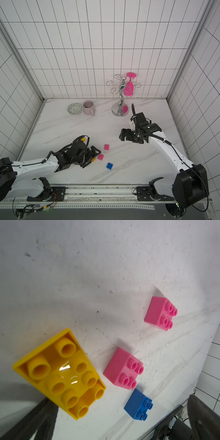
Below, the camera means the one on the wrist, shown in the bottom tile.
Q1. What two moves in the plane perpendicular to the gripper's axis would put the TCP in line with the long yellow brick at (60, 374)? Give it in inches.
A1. That's 1.5 inches to the left and 1.3 inches up.

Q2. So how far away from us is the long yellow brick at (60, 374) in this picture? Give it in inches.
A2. 2.9 inches or so.

